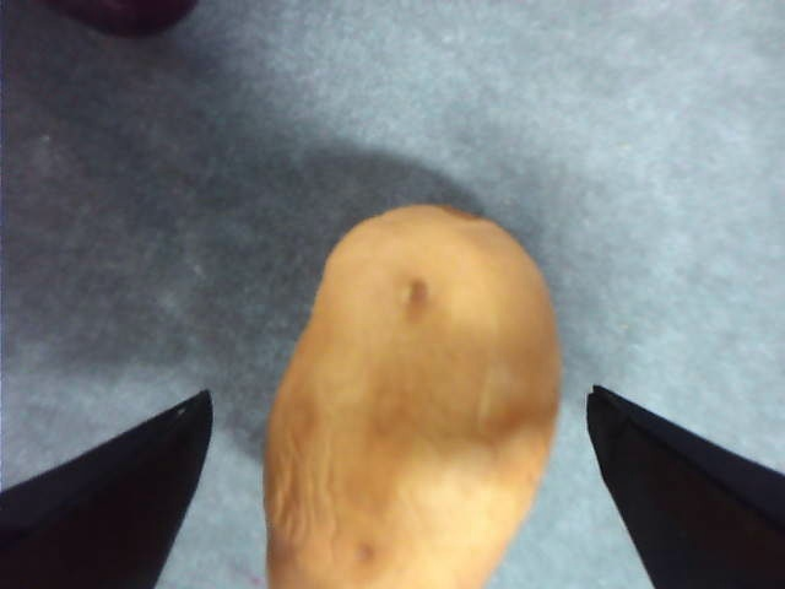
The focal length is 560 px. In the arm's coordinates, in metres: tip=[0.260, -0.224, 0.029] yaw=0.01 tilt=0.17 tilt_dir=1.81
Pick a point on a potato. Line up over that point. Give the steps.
Potato: pixel (417, 393)
Where the gripper would land: (401, 407)
Gap right in the image ≈ 0.004 m
Gap up in the image ≈ 0.016 m
Image right, in the arm's axes = (cos(yaw), sin(yaw)) = (cos(0.01), sin(0.01)) = (1.000, 0.010)
Image up, in the arm's axes = (-sin(yaw), cos(yaw)) = (-0.010, 1.000)
Move = gap right × image right + gap up × image up = 0.004 × (1.000, 0.010) + 0.016 × (-0.010, 1.000) = (0.004, 0.016) m
New position = tip + move = (0.260, -0.224) + (0.004, 0.016) = (0.264, -0.208) m
Distance to move = √(0.004² + 0.016²) = 0.016 m
Lined up to begin with (within 0.02 m)? 0.016 < 0.02, so yes
